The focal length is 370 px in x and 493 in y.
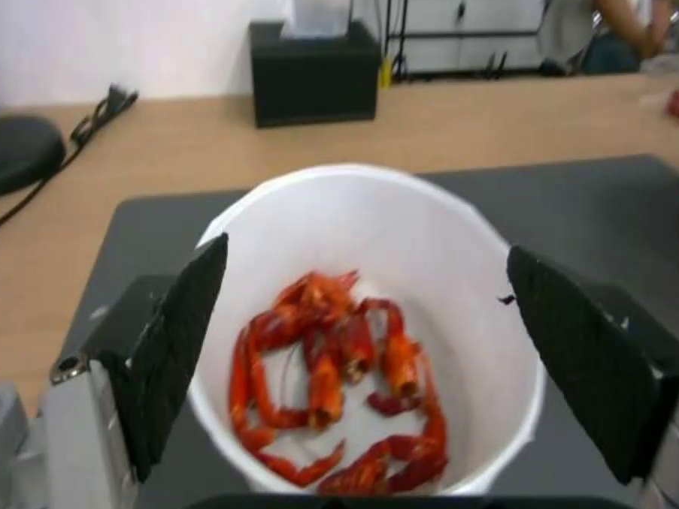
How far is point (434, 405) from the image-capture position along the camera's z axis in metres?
0.272

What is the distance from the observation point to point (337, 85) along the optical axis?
0.590 m

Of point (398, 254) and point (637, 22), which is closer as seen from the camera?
point (398, 254)

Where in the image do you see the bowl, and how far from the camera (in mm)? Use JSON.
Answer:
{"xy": [398, 211], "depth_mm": 328}

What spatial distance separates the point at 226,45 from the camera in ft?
2.133

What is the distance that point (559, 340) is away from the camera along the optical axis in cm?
10.1

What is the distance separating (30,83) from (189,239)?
0.448 m

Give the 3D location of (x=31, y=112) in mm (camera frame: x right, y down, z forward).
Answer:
(-523, -181, 613)

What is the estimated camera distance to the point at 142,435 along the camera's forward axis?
0.082 metres

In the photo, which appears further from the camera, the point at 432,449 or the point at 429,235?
the point at 429,235

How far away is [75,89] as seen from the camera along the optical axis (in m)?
0.633

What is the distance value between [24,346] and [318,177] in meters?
0.293

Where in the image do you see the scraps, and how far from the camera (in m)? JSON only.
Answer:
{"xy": [330, 376], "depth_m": 0.266}

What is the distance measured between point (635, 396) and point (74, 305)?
0.433m

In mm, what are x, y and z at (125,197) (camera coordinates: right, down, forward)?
(-279, -57, 474)

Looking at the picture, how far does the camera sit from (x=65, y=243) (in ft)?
1.358

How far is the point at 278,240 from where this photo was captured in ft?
1.078

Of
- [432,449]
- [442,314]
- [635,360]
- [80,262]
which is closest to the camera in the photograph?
[635,360]

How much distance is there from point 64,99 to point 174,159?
0.281 meters
